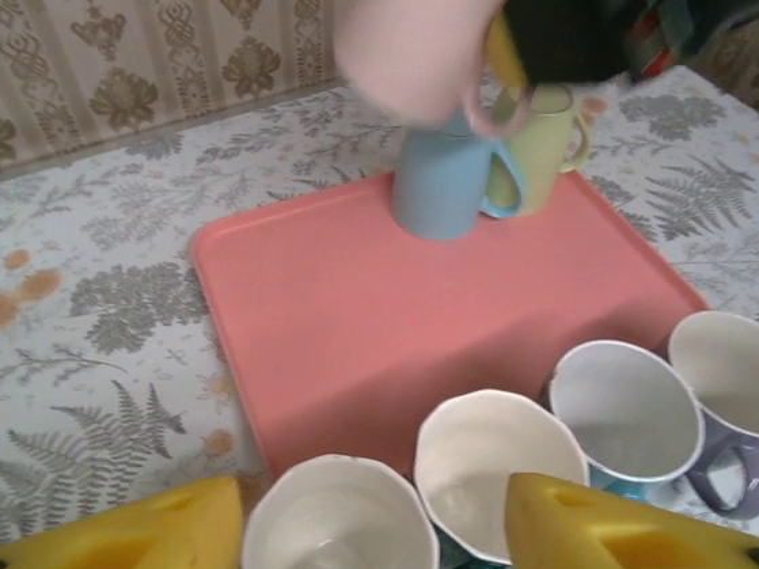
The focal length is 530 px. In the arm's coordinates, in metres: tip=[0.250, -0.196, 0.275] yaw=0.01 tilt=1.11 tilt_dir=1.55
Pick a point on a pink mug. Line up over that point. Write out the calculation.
Pink mug: at (416, 46)
Going straight down, the gripper lands: below the image
Gap right in the image ≈ 0.025 m
Gap up in the image ≈ 0.220 m
Image right, in the arm's axes = (cos(yaw), sin(yaw)) = (cos(0.01), sin(0.01)) = (1.000, 0.010)
Image up, in the arm's axes = (-sin(yaw), cos(yaw)) = (-0.010, 1.000)
Move = gap right × image right + gap up × image up = 0.025 × (1.000, 0.010) + 0.220 × (-0.010, 1.000) = (0.023, 0.220) m
Target = tip + move = (0.250, -0.196) + (0.023, 0.220) = (0.273, 0.024) m
Distance to move = √(0.023² + 0.220²) = 0.221 m
Lined up before the move (within 0.02 m)? 0.221 ≥ 0.02, so no
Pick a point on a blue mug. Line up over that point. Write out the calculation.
Blue mug: at (437, 182)
Going straight down, the gripper lands: below the image
Gap right in the image ≈ 0.067 m
Gap up in the image ≈ 0.304 m
Image right, in the arm's axes = (cos(yaw), sin(yaw)) = (cos(0.01), sin(0.01)) = (1.000, 0.010)
Image up, in the arm's axes = (-sin(yaw), cos(yaw)) = (-0.010, 1.000)
Move = gap right × image right + gap up × image up = 0.067 × (1.000, 0.010) + 0.304 × (-0.010, 1.000) = (0.064, 0.305) m
Target = tip + move = (0.250, -0.196) + (0.064, 0.305) = (0.314, 0.109) m
Distance to move = √(0.064² + 0.305²) = 0.312 m
Lined up before the move (within 0.02 m)? 0.312 ≥ 0.02, so no
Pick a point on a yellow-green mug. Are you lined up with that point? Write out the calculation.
Yellow-green mug: at (546, 141)
Going straight down, the gripper lands: below the image
Gap right in the image ≈ 0.160 m
Gap up in the image ≈ 0.346 m
Image right, in the arm's axes = (cos(yaw), sin(yaw)) = (cos(0.01), sin(0.01)) = (1.000, 0.010)
Image up, in the arm's axes = (-sin(yaw), cos(yaw)) = (-0.010, 1.000)
Move = gap right × image right + gap up × image up = 0.160 × (1.000, 0.010) + 0.346 × (-0.010, 1.000) = (0.157, 0.348) m
Target = tip + move = (0.250, -0.196) + (0.157, 0.348) = (0.407, 0.152) m
Distance to move = √(0.157² + 0.348²) = 0.382 m
Lined up (within 0.02 m)? 0.382 ≥ 0.02, so no
